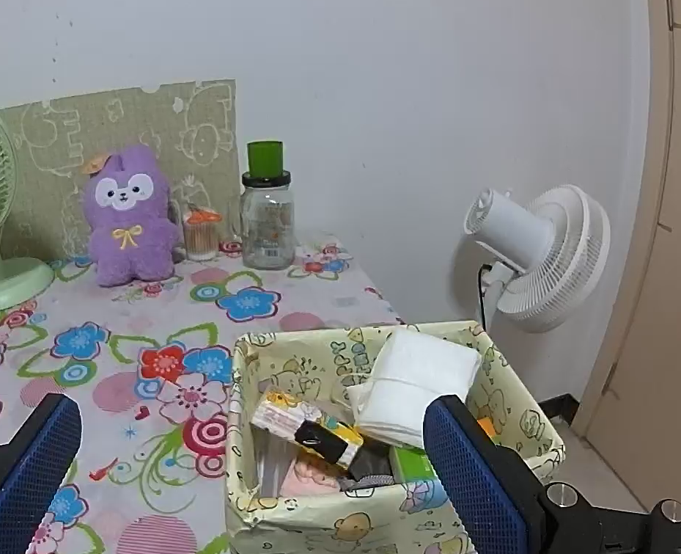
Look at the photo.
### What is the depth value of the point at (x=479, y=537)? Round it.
8 centimeters

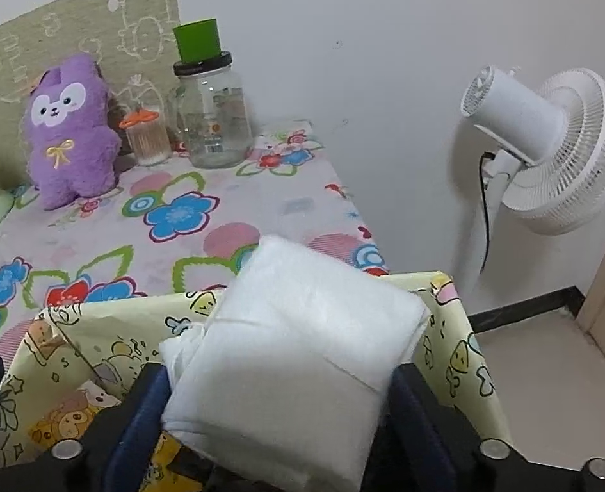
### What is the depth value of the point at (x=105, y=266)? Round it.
35 centimeters

